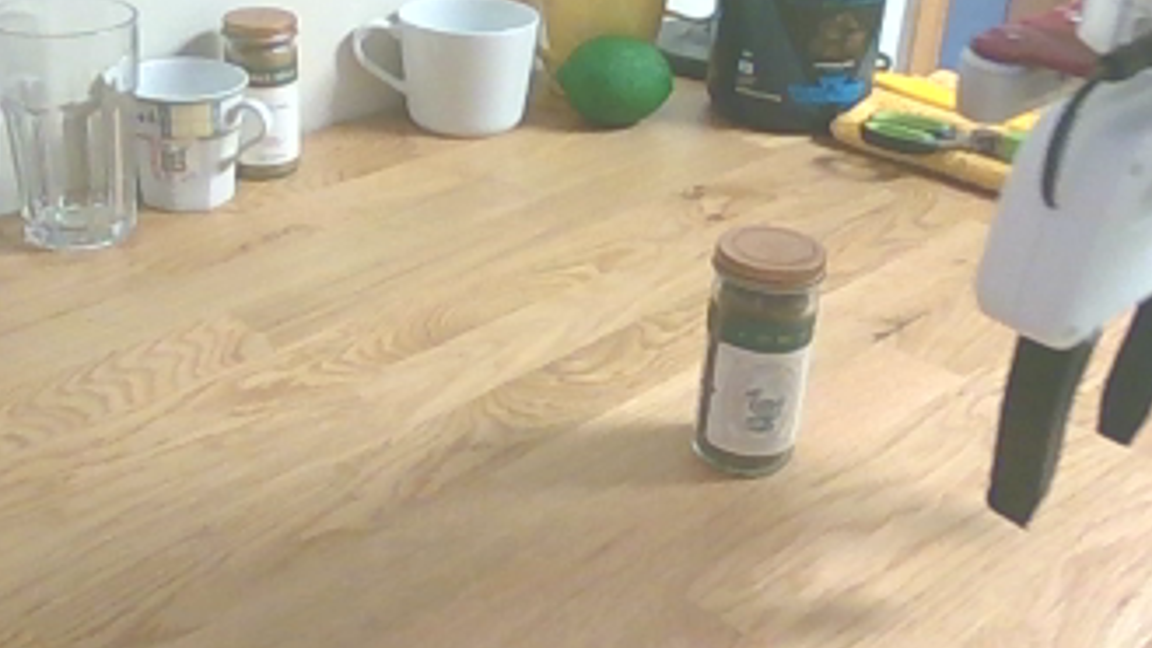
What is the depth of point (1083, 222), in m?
0.42
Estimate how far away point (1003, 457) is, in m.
0.52
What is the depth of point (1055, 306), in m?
0.43
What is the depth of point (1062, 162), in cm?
42.0
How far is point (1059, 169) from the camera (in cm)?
42.1
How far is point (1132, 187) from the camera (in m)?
0.43
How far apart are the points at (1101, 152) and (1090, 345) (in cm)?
9.4
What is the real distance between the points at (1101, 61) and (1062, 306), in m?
0.08
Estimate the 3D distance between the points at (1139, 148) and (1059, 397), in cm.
11.0
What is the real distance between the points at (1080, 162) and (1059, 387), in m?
0.10
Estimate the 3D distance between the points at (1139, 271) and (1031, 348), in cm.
4.7
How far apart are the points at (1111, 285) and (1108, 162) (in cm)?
5.4
